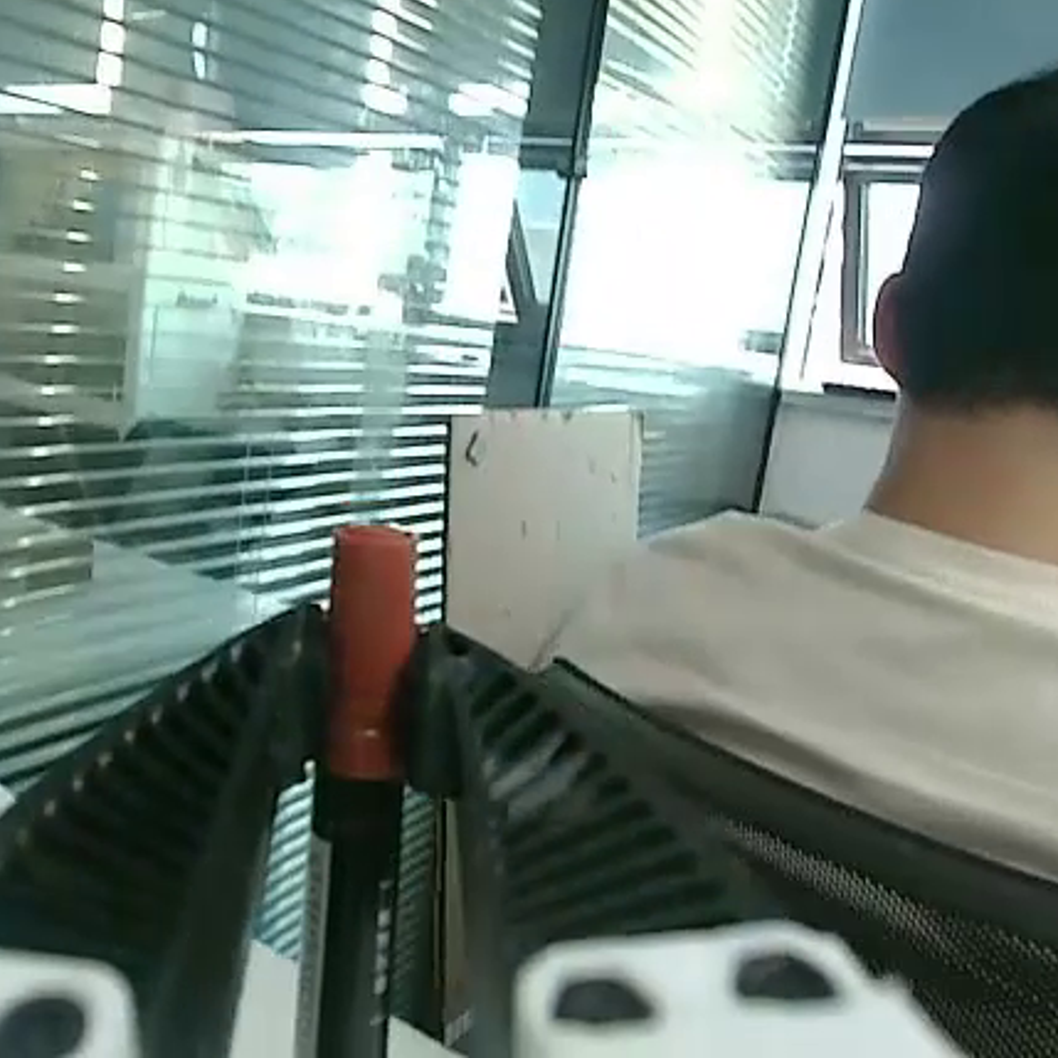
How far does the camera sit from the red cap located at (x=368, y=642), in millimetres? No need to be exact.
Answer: About 130 mm.
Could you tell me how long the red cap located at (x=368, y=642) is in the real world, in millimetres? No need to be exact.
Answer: I'd put the red cap located at (x=368, y=642) at 30 mm.
